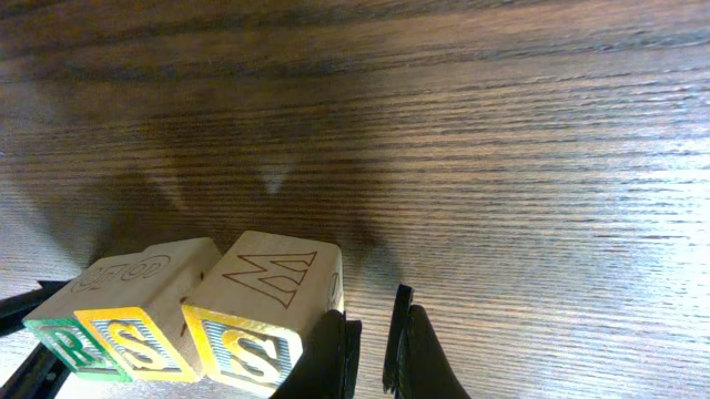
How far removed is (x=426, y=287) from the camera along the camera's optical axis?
0.333 ft

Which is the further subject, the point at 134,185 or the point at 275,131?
the point at 134,185

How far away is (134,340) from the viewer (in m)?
0.101

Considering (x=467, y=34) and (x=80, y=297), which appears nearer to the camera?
(x=467, y=34)

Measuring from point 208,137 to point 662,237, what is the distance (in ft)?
0.358

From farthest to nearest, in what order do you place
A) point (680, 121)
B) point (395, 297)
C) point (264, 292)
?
point (395, 297), point (264, 292), point (680, 121)

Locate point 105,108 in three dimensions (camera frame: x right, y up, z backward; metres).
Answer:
(-0.069, 0.025, -0.100)

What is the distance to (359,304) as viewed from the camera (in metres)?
0.112

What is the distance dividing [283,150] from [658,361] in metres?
0.111

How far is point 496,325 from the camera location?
0.102 meters

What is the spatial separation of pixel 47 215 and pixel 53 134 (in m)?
0.042

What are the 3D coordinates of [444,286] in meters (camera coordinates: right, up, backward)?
(0.026, -0.024, -0.100)

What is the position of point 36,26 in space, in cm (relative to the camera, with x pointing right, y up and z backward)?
(-8.2, 4.5, -9.3)

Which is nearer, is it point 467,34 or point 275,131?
point 467,34

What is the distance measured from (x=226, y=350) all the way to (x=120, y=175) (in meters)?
0.066

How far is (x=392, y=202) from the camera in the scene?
9.0 centimetres

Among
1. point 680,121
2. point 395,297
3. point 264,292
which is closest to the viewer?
point 680,121

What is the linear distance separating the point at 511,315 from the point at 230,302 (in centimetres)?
7.4

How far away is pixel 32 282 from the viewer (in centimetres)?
16.6

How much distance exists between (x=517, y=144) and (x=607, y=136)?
16mm

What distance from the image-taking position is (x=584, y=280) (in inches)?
3.41

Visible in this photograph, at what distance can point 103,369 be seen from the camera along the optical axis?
0.391 ft

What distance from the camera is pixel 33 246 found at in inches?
5.88
